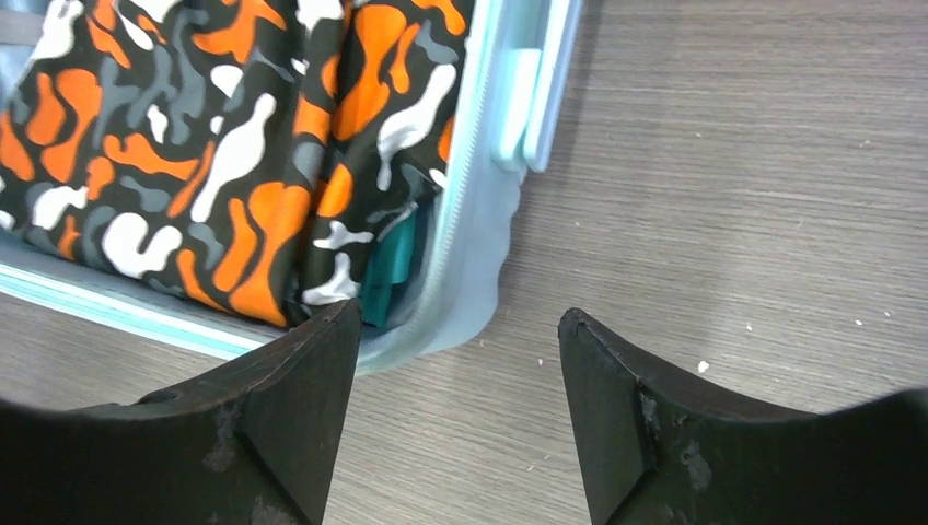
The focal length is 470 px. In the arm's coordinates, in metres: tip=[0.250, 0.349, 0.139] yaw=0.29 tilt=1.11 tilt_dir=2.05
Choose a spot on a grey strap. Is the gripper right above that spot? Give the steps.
Grey strap: pixel (27, 22)
Where the gripper would land: (536, 334)
Offset right in the picture ≈ -0.366 m
Offset up in the picture ≈ 0.231 m
Picture right, in the arm's axes = (cos(yaw), sin(yaw)) = (cos(0.29), sin(0.29)) = (0.958, 0.286)
Picture up, in the arm's axes = (-sin(yaw), cos(yaw)) = (-0.286, 0.958)
Move = offset right · picture right + offset up · picture up = -0.366 · (0.958, 0.286) + 0.231 · (-0.286, 0.958) = (-0.417, 0.117) m
Target = tip + move = (0.250, 0.349) + (-0.417, 0.117) = (-0.167, 0.466) m
Distance to move = √((-0.417)² + 0.117²) = 0.433 m
Lined up (within 0.02 m)? 0.433 ≥ 0.02, so no
